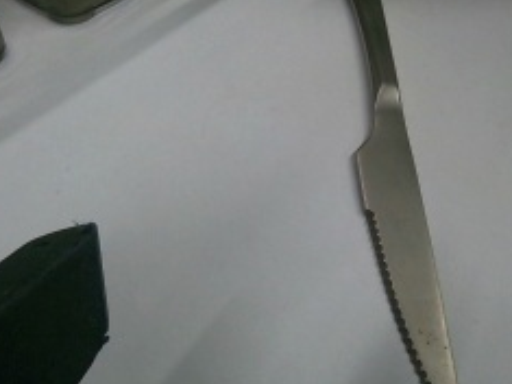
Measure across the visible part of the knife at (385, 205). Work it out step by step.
Real size ~ 2.2 cm
Endpoints: (362, 210), (422, 198)
Size in the image = sqrt((422 - 362)**2 + (210 - 198)**2) = 61 px
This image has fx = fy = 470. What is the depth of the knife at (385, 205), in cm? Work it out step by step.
Distance = focal length * real size / size in the image = 470 * 2.2 / 61 = 17.0 cm
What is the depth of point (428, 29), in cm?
22.9
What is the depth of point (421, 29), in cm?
22.8
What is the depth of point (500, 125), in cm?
19.4
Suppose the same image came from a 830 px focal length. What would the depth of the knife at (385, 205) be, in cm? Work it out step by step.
Distance = focal length * real size / size in the image = 830 * 2.2 / 61 = 29.9 cm
